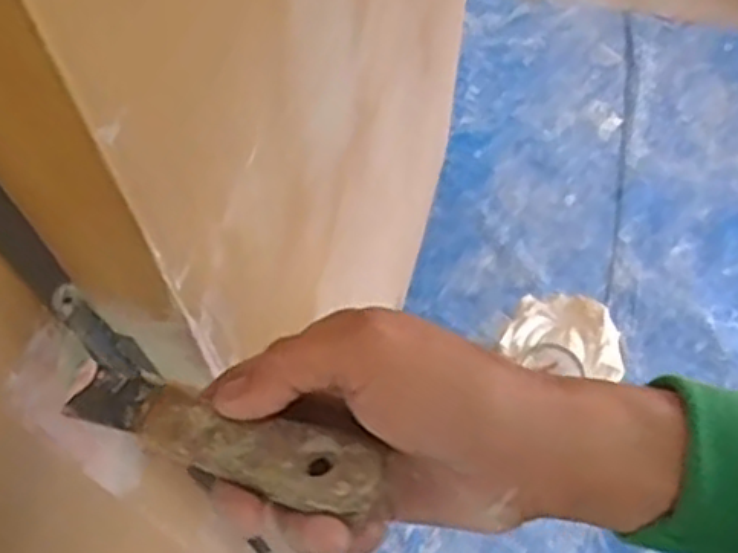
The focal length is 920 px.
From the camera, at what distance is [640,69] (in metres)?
1.794

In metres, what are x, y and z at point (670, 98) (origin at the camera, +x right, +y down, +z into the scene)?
(0.580, -0.343, 1.761)

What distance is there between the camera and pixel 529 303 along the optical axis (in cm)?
134.2

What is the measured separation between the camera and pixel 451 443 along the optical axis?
0.980 feet

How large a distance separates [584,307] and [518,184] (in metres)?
0.401

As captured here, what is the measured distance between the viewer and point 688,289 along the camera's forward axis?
158.6cm

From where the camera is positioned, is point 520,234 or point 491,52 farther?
point 491,52

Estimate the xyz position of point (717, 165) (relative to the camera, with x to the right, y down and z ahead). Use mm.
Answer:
(648, -206, 1698)

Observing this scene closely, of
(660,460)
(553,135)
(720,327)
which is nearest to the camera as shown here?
(660,460)

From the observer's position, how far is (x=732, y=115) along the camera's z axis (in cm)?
175.6

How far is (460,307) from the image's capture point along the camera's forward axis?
1565 millimetres

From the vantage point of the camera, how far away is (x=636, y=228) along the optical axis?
1.644 m

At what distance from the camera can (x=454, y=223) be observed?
5.254 feet

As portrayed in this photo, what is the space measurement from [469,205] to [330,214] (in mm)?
1030

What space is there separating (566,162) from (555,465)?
1.452m

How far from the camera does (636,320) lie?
1542mm

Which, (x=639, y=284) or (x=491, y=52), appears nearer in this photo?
(x=639, y=284)

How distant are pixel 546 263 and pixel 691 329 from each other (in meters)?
0.267

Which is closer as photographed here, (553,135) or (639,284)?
(639,284)

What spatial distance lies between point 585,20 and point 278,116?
5.098ft

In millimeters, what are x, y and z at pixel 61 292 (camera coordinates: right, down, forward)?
(-124, 6, 372)

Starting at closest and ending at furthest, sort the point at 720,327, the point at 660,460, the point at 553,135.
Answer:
1. the point at 660,460
2. the point at 720,327
3. the point at 553,135

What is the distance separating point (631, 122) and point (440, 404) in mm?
1543
